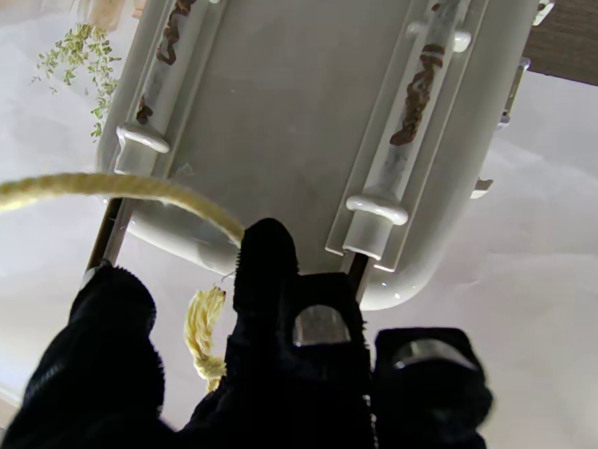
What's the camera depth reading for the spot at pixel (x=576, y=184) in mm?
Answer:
It's roughly 388 mm from the lens.
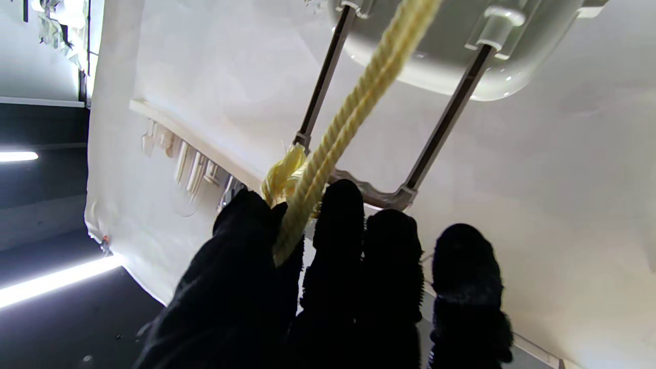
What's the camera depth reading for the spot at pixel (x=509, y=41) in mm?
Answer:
It's roughly 191 mm from the lens.
